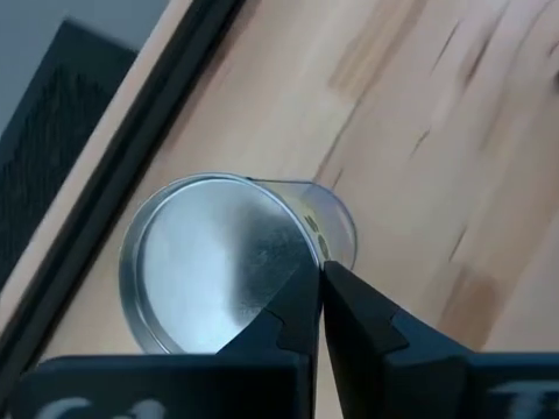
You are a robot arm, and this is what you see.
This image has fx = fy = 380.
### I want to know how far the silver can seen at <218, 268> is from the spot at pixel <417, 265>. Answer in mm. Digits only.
140

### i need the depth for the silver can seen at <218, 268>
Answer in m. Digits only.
0.121

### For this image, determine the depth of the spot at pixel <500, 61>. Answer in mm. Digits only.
223

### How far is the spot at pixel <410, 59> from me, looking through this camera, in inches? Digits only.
9.0

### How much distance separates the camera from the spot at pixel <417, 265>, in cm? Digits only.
21.8

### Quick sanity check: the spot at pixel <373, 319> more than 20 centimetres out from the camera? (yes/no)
no

